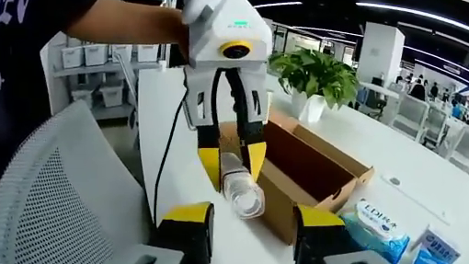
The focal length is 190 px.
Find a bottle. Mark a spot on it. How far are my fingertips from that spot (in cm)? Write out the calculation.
Where the fingertips would meet: at (270, 194), depth ~ 12.8 cm
Bottle: at (240, 189), depth ~ 14.8 cm
Ahead = object depth - fingertip depth = 14.8 - 12.8 = 2.0 cm
Right of the fingertips ~ -2.2 cm
Down from the fingertips ~ 0.4 cm
Total distance = sqrt(ahead**2 + right**2 + down**2) = sqrt(2.0**2 + (-2.2)**2 + 0.4**2) = 3.0 cm
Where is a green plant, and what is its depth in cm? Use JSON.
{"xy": [307, 71], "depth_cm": 71.0}
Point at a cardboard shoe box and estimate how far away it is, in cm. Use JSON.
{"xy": [305, 171], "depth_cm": 41.5}
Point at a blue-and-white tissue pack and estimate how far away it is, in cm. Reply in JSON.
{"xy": [371, 227], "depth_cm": 22.7}
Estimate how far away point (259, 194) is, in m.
0.14
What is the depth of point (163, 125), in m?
0.57
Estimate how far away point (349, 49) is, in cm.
548.5
